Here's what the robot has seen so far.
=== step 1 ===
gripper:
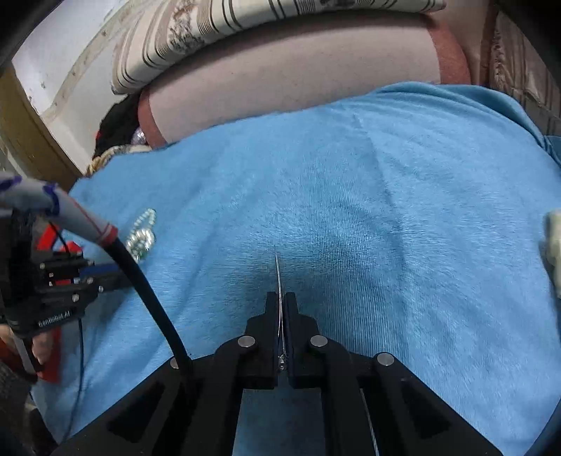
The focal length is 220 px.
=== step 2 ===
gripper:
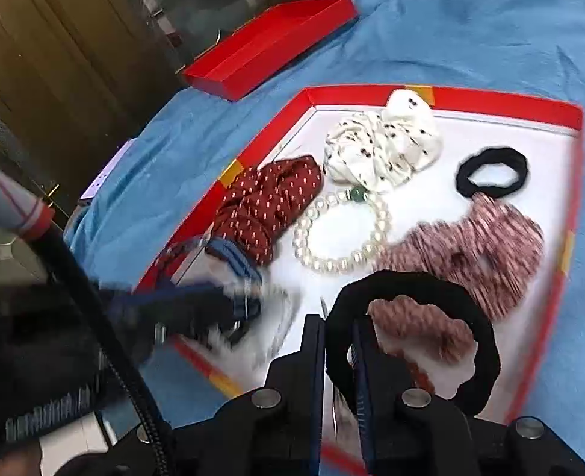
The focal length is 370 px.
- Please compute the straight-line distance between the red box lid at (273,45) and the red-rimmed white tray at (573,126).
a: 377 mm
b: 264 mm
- a: 377 mm
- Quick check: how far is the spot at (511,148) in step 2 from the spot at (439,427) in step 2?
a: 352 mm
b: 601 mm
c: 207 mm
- c: 207 mm
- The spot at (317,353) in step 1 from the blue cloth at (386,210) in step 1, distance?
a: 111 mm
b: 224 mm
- a: 111 mm
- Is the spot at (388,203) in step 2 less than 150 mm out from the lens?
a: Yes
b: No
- b: No
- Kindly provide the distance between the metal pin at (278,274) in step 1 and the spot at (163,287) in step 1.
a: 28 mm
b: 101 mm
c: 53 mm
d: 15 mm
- b: 101 mm
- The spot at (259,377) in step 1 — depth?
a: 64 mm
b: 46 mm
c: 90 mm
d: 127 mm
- a: 64 mm
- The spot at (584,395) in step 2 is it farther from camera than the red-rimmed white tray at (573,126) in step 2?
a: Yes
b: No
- b: No
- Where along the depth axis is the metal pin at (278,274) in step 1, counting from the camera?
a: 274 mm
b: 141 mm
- b: 141 mm
